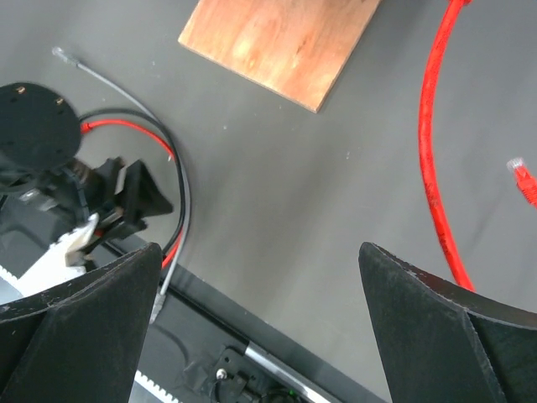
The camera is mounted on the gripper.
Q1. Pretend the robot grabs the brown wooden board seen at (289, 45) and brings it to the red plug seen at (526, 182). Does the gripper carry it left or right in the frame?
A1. right

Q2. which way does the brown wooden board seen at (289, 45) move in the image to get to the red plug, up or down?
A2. down

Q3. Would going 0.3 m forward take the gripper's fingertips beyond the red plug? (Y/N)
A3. Y

